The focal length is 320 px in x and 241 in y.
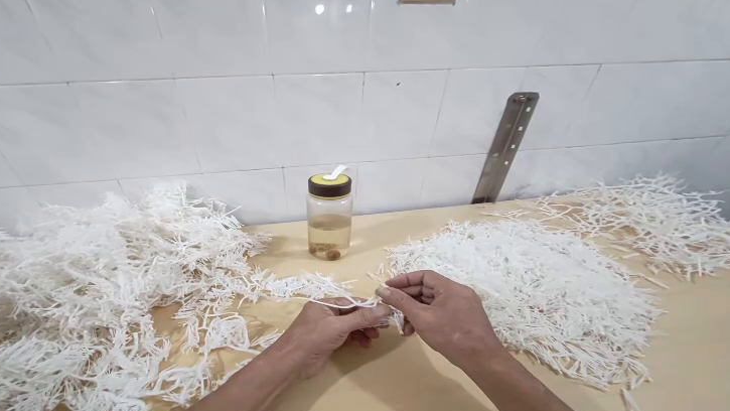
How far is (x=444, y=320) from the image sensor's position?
1.017ft

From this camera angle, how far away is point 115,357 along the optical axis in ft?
0.95

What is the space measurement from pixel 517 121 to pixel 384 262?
453mm

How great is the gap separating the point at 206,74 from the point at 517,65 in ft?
1.70

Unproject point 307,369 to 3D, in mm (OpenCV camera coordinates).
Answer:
(-56, 217, 297)

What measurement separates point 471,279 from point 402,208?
1.089 feet

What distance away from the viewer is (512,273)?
0.49 meters

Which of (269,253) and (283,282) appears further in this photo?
(269,253)

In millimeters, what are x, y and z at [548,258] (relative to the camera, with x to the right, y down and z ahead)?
(278, 111, 550)

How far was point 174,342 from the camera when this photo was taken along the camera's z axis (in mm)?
346

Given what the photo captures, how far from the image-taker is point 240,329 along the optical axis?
356mm

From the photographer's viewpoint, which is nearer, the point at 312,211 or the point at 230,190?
the point at 312,211

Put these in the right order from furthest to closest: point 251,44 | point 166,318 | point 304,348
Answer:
1. point 251,44
2. point 166,318
3. point 304,348

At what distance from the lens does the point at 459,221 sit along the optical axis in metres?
0.70

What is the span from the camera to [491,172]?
77.0cm

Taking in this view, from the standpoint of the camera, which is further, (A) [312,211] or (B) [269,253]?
(B) [269,253]

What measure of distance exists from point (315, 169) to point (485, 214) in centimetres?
38.2

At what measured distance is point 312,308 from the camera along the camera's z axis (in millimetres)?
338

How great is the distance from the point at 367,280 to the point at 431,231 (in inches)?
8.48

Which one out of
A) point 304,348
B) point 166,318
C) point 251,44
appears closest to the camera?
point 304,348

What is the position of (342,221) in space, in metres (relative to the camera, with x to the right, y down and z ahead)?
(-0.038, 0.034, 0.512)

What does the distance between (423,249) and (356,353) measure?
0.835 ft

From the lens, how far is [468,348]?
28.8 centimetres
